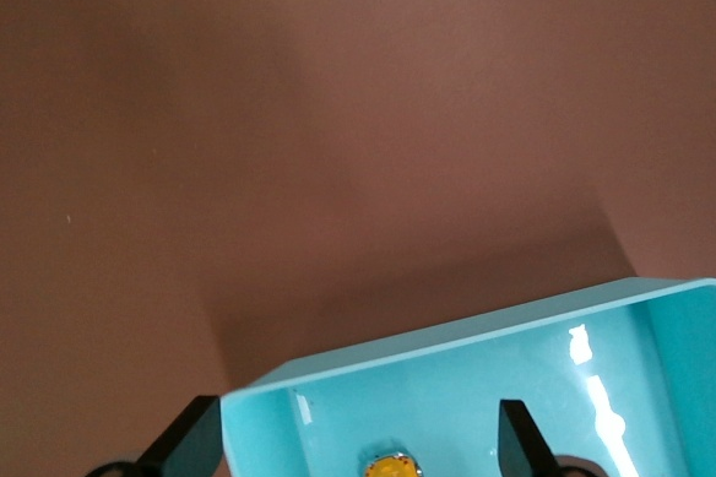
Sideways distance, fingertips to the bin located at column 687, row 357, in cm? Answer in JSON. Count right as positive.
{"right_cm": 21.8}
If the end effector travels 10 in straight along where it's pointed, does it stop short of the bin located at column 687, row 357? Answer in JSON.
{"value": false}
